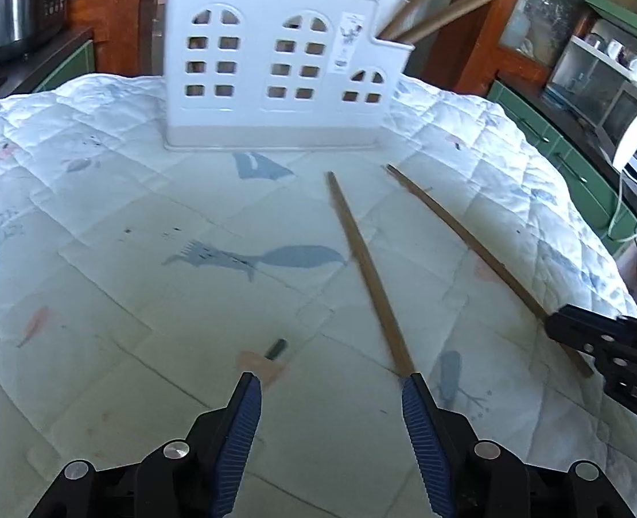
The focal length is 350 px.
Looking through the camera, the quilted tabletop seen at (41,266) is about 17 cm away.
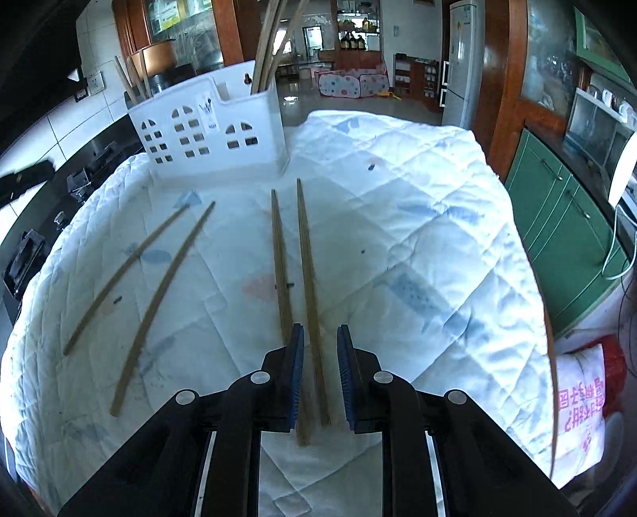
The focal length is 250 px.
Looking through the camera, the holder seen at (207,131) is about 22 cm away.
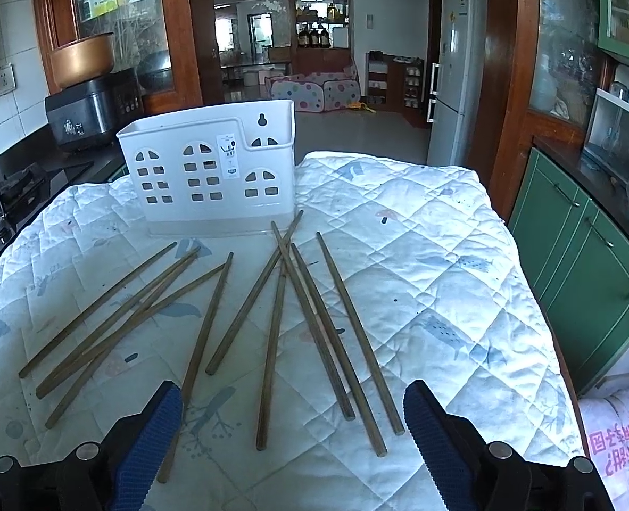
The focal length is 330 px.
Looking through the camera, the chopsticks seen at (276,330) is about 27 cm away.
